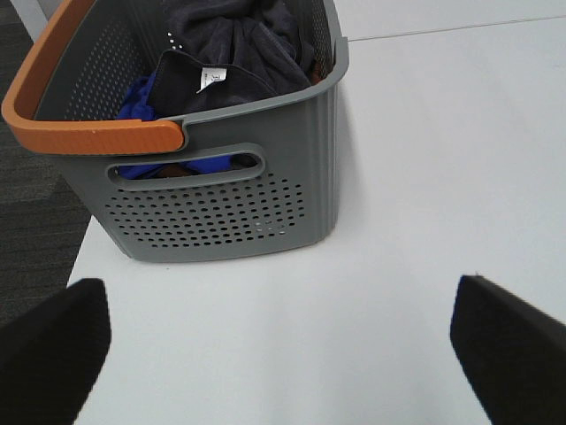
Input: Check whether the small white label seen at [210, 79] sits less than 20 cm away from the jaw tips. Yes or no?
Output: No.
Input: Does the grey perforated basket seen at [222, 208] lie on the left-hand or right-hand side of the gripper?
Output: left
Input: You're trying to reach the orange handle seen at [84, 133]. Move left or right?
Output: left
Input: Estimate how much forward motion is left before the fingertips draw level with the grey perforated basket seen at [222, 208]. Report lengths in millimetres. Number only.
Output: 242
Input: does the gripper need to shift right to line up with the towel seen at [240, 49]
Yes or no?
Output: No.
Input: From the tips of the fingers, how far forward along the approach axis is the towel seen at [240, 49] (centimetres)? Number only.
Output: 44.4
